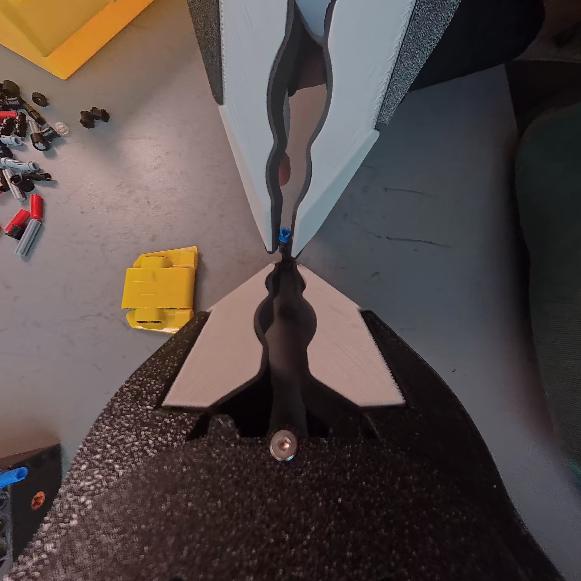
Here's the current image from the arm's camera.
The spot at pixel (475, 392) lies at roughly 14.3cm from the camera.
The spot at pixel (559, 255) appears at a camera distance of 13.6cm.
The distance from the camera to the spot at pixel (160, 53) is 18.9cm.
The range from the camera to the spot at pixel (182, 101) is 18.0cm.
The spot at pixel (215, 333) has a depth from the camera of 8.6cm.
The real-world distance between the spot at pixel (520, 404) and the spot at pixel (160, 53) is approximately 34.6cm.
The distance of the spot at pixel (215, 333) from the spot at pixel (87, 96) is about 21.8cm.
